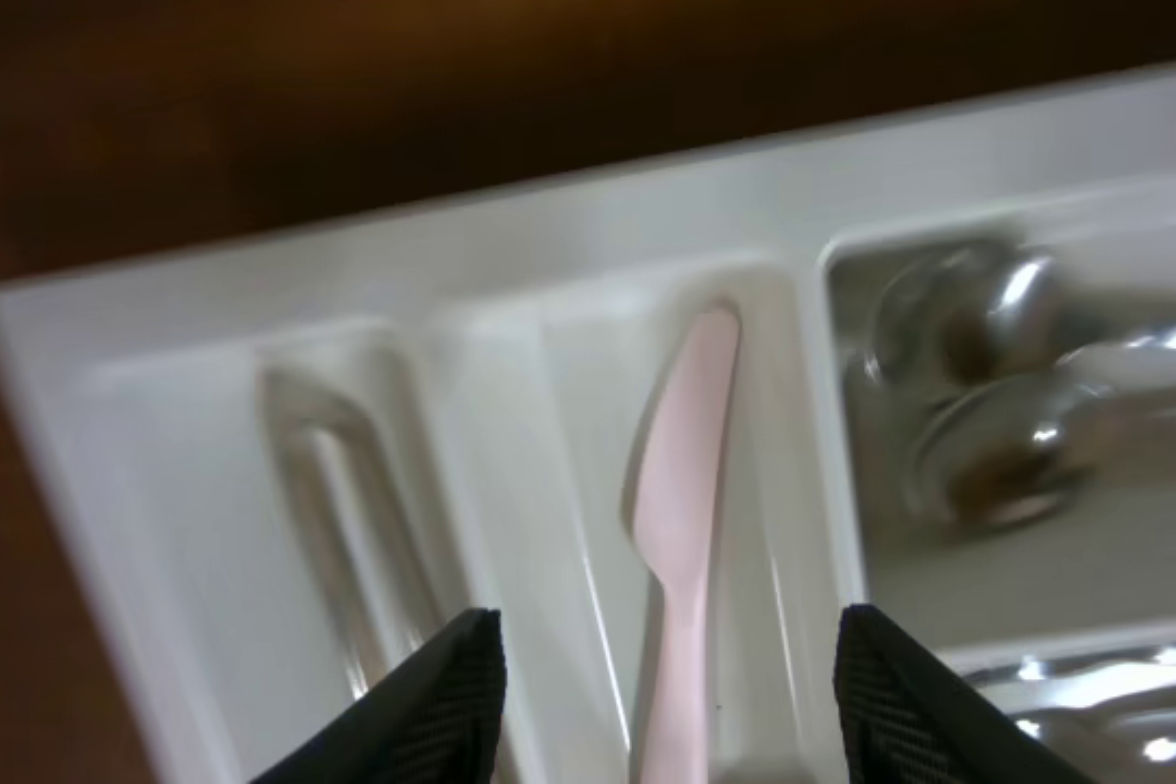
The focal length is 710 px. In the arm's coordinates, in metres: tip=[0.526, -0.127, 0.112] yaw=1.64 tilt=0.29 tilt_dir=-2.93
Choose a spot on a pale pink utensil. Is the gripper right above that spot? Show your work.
Pale pink utensil: pixel (676, 501)
Where the gripper would land: (687, 447)
Error right in the picture ~ -0.003 m
Error up in the picture ~ -0.017 m
Picture right, in the arm's axes = (cos(yaw), sin(yaw)) = (cos(1.64), sin(1.64)) = (-0.069, 0.998)
Picture up, in the arm's axes = (-sin(yaw), cos(yaw)) = (-0.998, -0.069)
Move = error right * picture right + error up * picture up = -0.003 * (-0.069, 0.998) + (-0.017) * (-0.998, -0.069) = (0.017, -0.002) m
Target = tip + move = (0.526, -0.127) + (0.017, -0.002) = (0.543, -0.129) m
Distance to move = sqrt(0.017**2 + (-0.002)**2) = 0.017 m
Lined up (within 0.02 m)? 0.017 < 0.02, so yes
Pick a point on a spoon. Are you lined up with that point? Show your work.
Spoon: pixel (1013, 447)
Where the gripper would land: (687, 447)
Error right in the picture ~ 0.085 m
Error up in the picture ~ 0.005 m
Picture right, in the arm's axes = (cos(yaw), sin(yaw)) = (cos(1.64), sin(1.64)) = (-0.069, 0.998)
Picture up, in the arm's axes = (-sin(yaw), cos(yaw)) = (-0.998, -0.069)
Move = error right * picture right + error up * picture up = 0.085 * (-0.069, 0.998) + 0.005 * (-0.998, -0.069) = (-0.011, 0.084) m
Target = tip + move = (0.526, -0.127) + (-0.011, 0.084) = (0.515, -0.043) m
Distance to move = sqrt((-0.011)**2 + 0.084**2) = 0.085 m
Lined up (within 0.02 m)? 0.085 >= 0.02, so no
